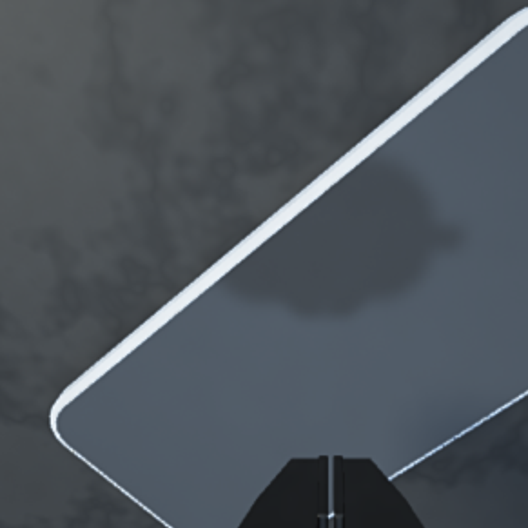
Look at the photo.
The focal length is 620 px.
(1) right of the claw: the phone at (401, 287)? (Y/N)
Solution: Y
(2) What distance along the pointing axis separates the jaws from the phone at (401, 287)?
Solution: Around 4 centimetres forward.
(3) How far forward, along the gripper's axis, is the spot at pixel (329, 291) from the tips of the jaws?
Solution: 4 centimetres ahead.
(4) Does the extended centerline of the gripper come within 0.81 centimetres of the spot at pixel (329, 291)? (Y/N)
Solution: N
